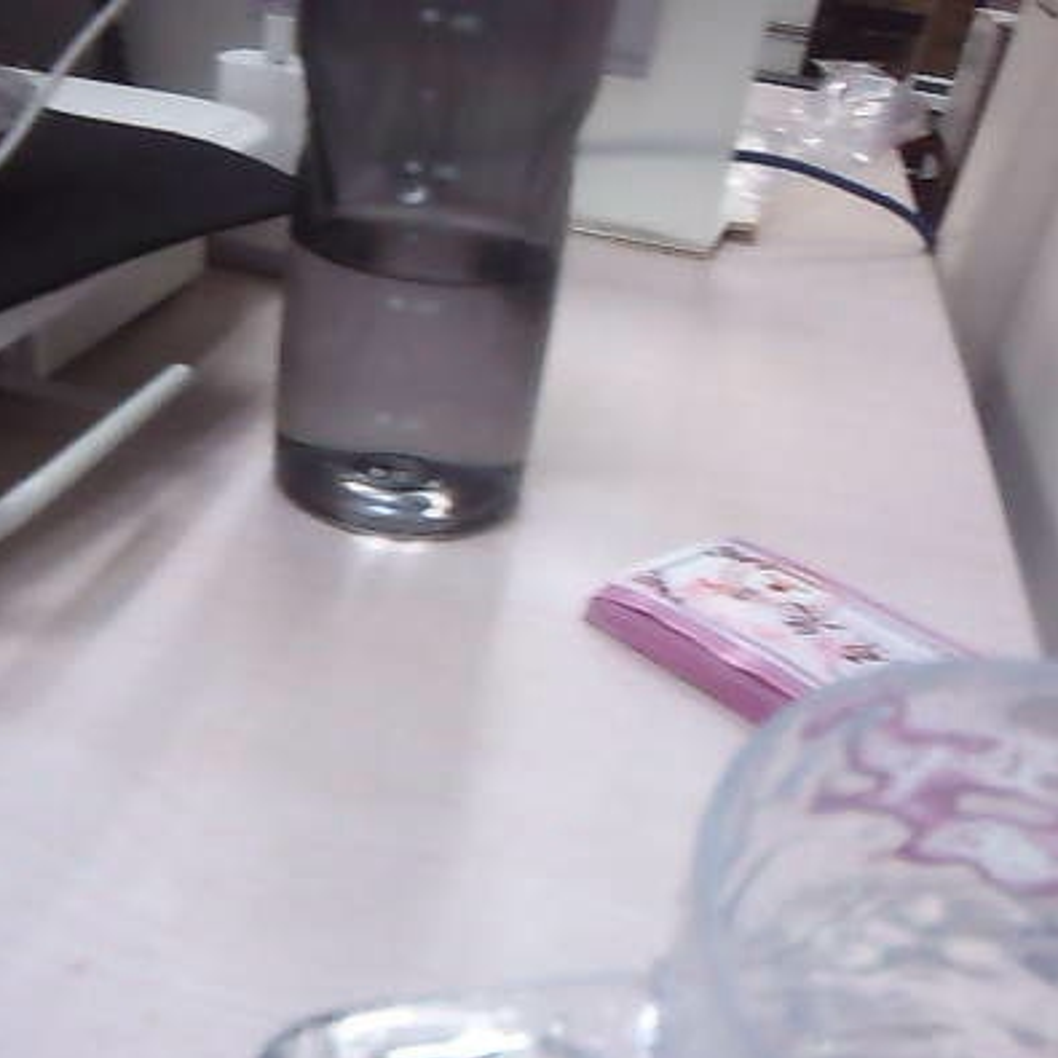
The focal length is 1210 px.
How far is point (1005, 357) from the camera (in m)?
0.560
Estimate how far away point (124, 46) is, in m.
0.529
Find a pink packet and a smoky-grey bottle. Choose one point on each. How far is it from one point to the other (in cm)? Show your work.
Pink packet: pixel (767, 620), depth ~ 28.4 cm
Smoky-grey bottle: pixel (419, 266), depth ~ 28.1 cm
Offset across the image ~ 11.5 cm
Depth offset = 28.4 - 28.1 = 0.3 cm
Straight-line distance = sqrt(offset across the image**2 + depth offset**2) = sqrt(11.5**2 + 0.3**2) = 11.5 cm
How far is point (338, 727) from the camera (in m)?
0.249
